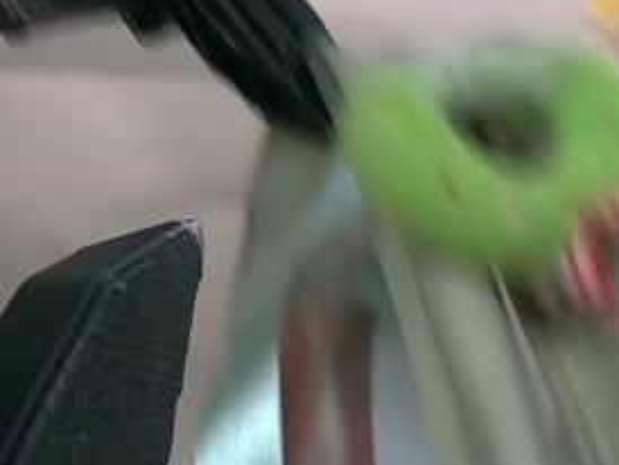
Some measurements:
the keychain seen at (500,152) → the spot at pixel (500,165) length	0.8 cm.
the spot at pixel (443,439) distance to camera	17.2 cm.
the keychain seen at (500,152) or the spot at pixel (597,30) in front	The keychain seen at (500,152).
